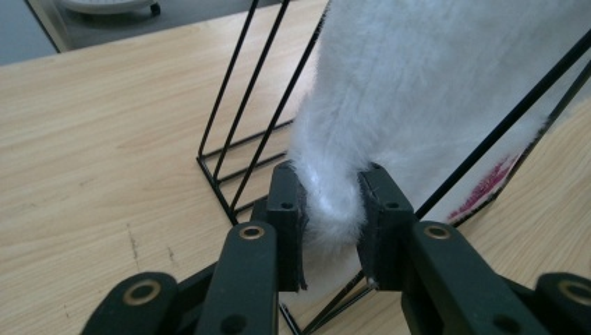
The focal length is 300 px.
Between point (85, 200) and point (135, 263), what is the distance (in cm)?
7.1

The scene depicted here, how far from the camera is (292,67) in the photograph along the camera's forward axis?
350 mm

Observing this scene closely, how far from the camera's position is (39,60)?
33.5 cm

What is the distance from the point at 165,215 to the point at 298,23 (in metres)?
0.32

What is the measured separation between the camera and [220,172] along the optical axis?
0.25 metres

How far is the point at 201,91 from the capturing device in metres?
0.32

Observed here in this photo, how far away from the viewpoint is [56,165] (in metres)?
0.25

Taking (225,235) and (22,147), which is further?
(22,147)

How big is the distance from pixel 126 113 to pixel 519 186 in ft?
1.18

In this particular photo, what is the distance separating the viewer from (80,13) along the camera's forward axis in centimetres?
158.2

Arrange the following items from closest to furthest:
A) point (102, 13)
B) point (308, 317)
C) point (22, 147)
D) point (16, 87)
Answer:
1. point (308, 317)
2. point (22, 147)
3. point (16, 87)
4. point (102, 13)

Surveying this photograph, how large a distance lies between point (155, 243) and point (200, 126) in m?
0.12

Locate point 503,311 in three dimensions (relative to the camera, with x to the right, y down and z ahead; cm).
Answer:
(3.1, 2.2, 4.5)

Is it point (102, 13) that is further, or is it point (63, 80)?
point (102, 13)

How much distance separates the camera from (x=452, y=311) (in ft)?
0.16

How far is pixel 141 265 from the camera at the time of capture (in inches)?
7.87

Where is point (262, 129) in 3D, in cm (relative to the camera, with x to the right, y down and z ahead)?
(-3.1, -3.6, 28.5)
